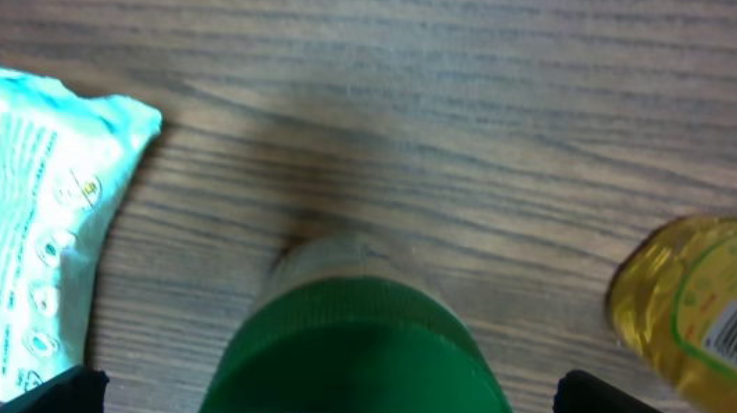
Query: Suppose the wrist-camera picture is spun 180 degrees. Of the green-and-white tissue pack or the yellow bottle at x=698, y=300, which ends up closer to the image's bottom?
Result: the green-and-white tissue pack
Query: If sunlight bounced off a mirror at the green-and-white tissue pack and landed on the yellow bottle at x=698, y=300, which way in the frame would the reflected light travel, right or left?
Result: right
Query: Would denying that the green-and-white tissue pack is to the right of the yellow bottle at x=698, y=300 be a mistake?
Result: no
